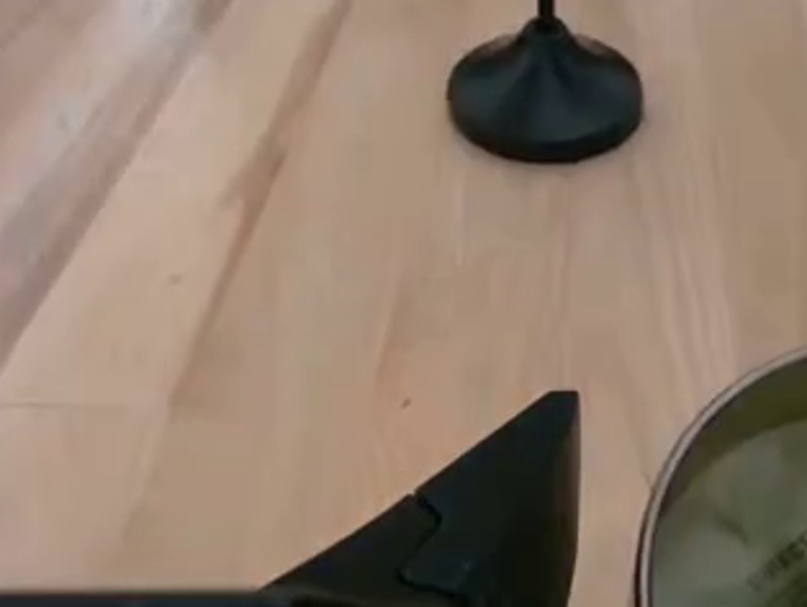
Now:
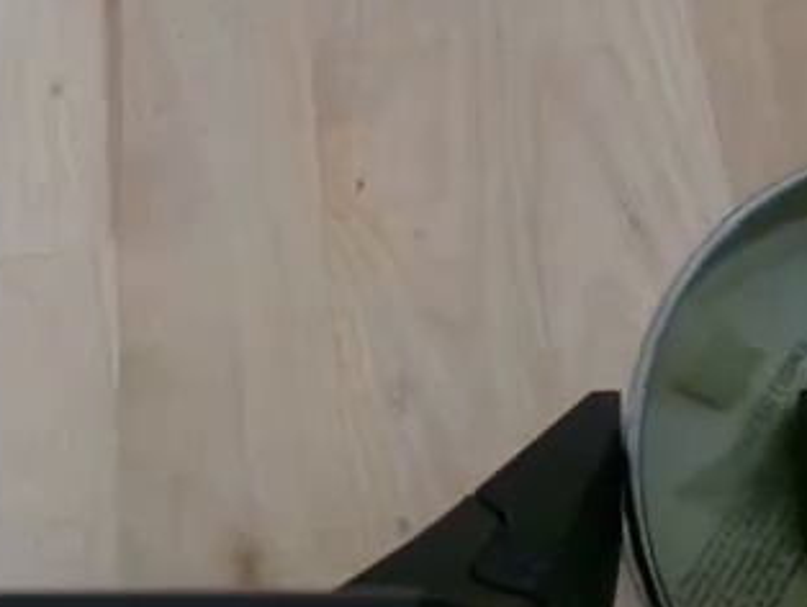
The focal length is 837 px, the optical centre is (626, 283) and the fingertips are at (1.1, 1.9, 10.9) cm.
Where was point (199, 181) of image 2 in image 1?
[266, 372]
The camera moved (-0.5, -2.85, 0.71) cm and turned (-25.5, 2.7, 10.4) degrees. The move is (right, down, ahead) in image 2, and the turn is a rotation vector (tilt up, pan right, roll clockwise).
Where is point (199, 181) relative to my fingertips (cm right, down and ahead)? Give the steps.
In image 1: (266, 372)
Lens distortion: small
Without the rotation = (266, 372) rotated by (25.5, -2.7, -10.4) degrees = (192, 62)
Parallax in y = 62 - 181 = -119 px
Pixels from centre = 62 - 283 = -221 px
Depth = (focal length · move down - pixels from centre · move ahead) / parallax = (837 · (-2.85) - (-221) · 0.71) / (-119) = (-2385.45 - (-156.91)) / (-119) = -2228.54 / (-119) = 18.7 cm
Right of the camera = (x - centre x) · depth / focal length = (199 - 626) · 18.7 / 837 = -9.5 cm
Down from the camera = (y - centre y) · depth / focal length = (181 - 283) · 18.7 / 837 = -2.3 cm
Offset = (right, down, depth) - fingertips = (-9.5, -2.3, 18.7) - (1.1, 1.9, 10.9) = (-10.6, -4.2, 7.8) cm
Would closing now pinch that exact spot? no
